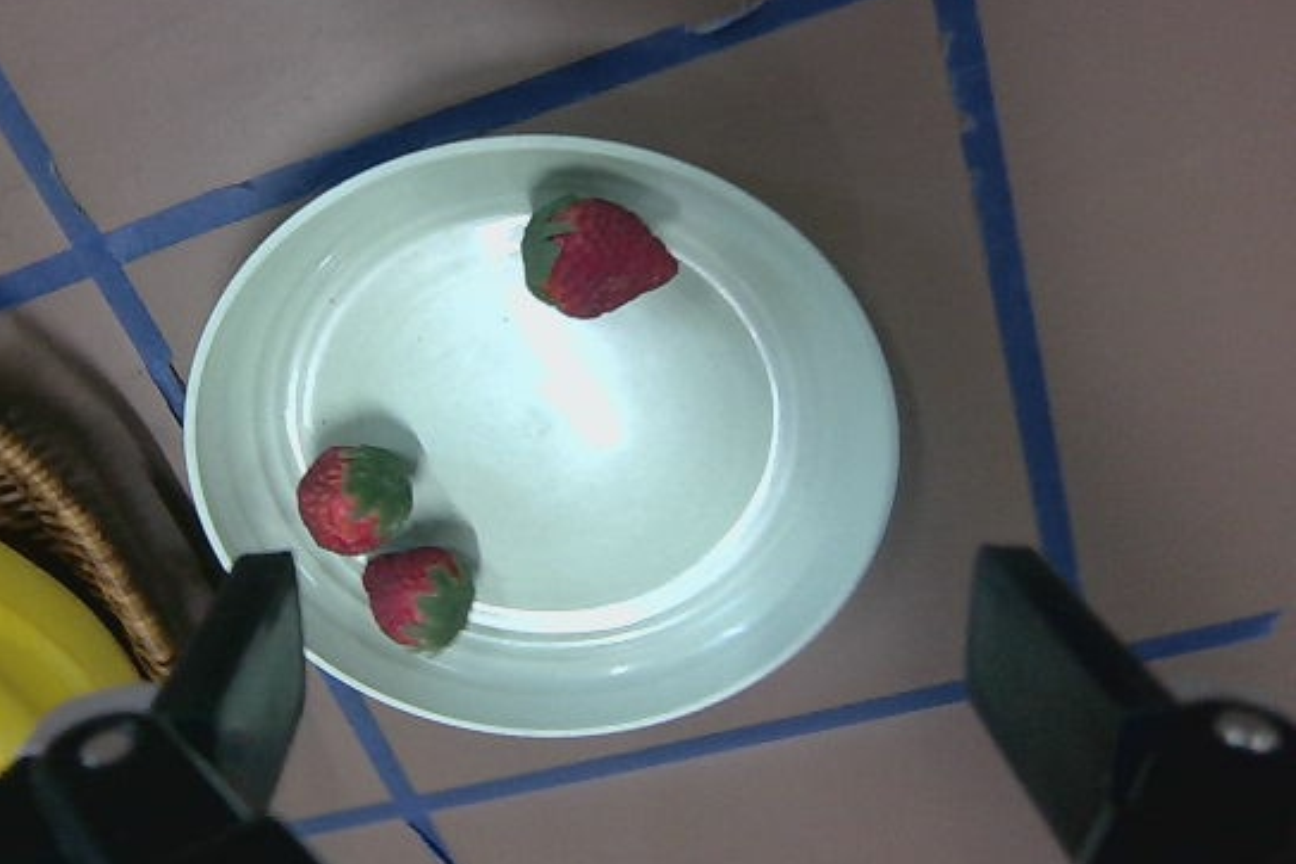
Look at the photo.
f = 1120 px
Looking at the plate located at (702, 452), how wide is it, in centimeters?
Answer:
About 19.6cm across.
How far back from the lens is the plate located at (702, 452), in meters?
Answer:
It's 0.325m away.
